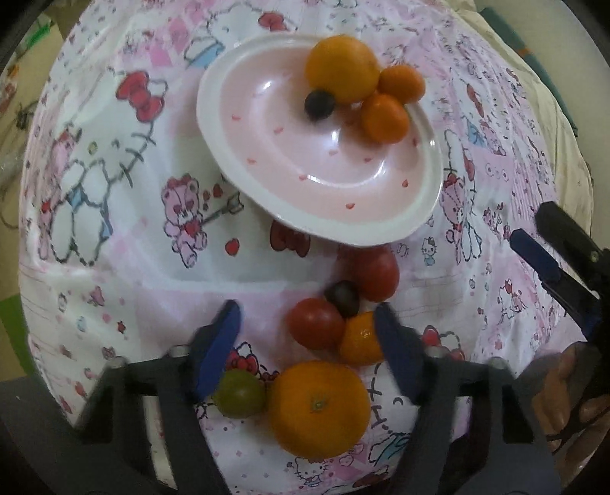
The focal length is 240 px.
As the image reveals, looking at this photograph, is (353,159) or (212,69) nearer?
(212,69)

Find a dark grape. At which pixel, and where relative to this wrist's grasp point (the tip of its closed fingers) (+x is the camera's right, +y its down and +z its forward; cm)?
(343, 299), offset (2.3, -0.1, 1.1)

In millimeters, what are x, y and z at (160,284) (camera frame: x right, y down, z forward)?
(-77, 21, 106)

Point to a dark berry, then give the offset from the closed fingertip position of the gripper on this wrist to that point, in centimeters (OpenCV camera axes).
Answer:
(319, 104), offset (1.0, -13.7, 2.0)

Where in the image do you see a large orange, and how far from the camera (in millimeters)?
(318, 409), 94 millimeters

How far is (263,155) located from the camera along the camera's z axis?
14.2 centimetres

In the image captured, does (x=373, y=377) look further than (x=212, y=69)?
Yes

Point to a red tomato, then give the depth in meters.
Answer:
[375,272], 0.139 meters

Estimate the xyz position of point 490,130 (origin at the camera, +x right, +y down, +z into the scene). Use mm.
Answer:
(284, -177, 247)

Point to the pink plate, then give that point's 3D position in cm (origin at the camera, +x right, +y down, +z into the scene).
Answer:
(228, 76), at (-5.4, -11.7, 12.6)

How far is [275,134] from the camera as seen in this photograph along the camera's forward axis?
15.1cm

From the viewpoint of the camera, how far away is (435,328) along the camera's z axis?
0.561ft

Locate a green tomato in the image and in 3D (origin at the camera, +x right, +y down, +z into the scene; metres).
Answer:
[240, 394], at (-0.034, 0.079, 0.101)

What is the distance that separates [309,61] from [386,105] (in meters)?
0.069

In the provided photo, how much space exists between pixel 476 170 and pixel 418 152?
118 millimetres

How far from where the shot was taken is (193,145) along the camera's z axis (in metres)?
0.124

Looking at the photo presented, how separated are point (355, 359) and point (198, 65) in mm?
228

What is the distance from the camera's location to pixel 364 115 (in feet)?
0.524

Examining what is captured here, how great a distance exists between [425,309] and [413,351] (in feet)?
0.382

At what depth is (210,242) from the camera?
4.99 inches

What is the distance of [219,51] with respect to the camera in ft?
0.422

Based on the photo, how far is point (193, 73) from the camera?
4.75 inches

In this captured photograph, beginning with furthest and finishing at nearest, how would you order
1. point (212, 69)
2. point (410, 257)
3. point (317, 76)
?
point (410, 257), point (317, 76), point (212, 69)
